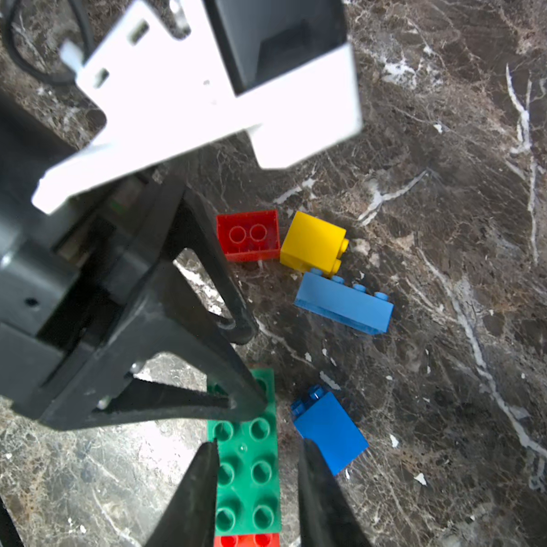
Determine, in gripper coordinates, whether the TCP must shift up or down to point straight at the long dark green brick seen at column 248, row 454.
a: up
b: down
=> b
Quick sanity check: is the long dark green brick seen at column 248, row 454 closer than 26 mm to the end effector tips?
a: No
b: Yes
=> a
